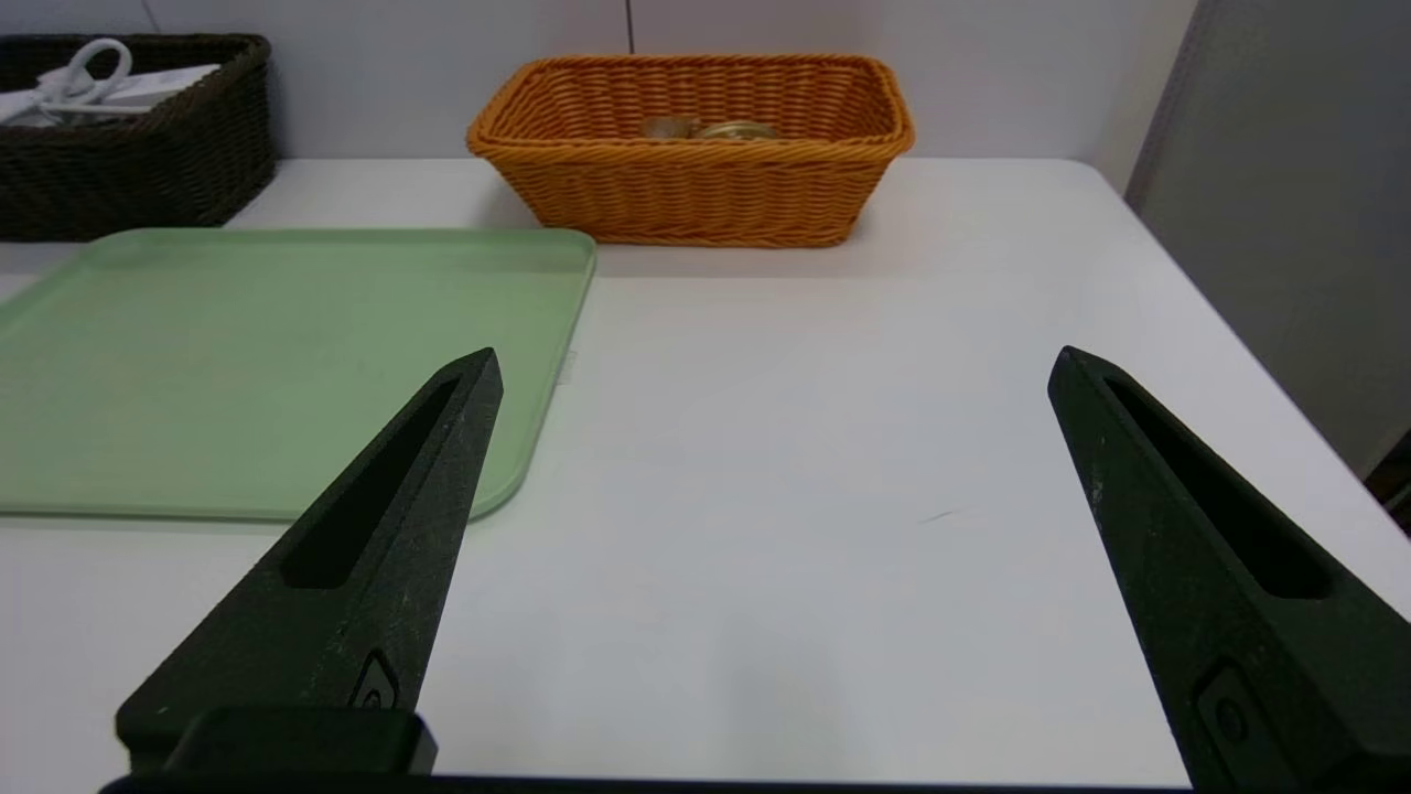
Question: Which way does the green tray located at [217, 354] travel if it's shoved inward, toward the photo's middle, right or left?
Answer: right

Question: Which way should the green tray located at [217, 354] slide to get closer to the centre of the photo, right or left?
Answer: right

